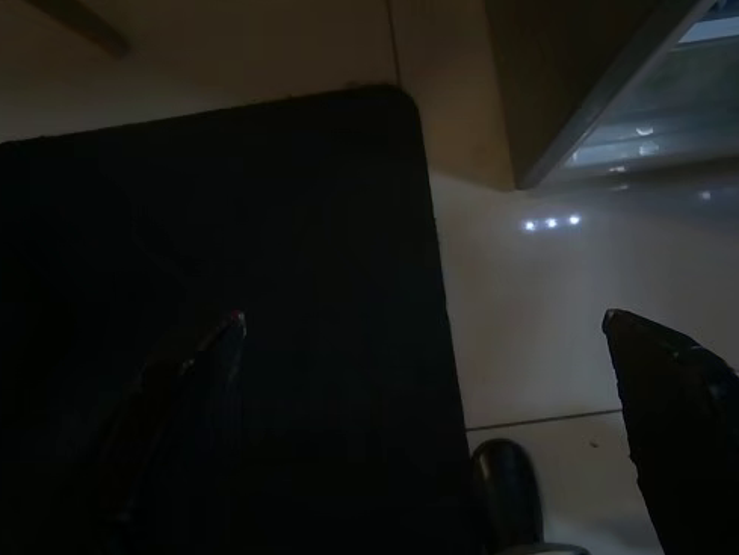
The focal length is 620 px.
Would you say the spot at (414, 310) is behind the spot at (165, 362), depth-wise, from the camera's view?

yep

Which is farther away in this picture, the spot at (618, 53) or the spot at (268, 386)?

spot at (268, 386)

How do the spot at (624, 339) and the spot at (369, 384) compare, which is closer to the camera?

spot at (624, 339)

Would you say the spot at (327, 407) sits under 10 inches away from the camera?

nope

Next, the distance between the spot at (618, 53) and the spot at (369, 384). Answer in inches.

16.2

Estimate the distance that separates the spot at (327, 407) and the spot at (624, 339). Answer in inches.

21.8

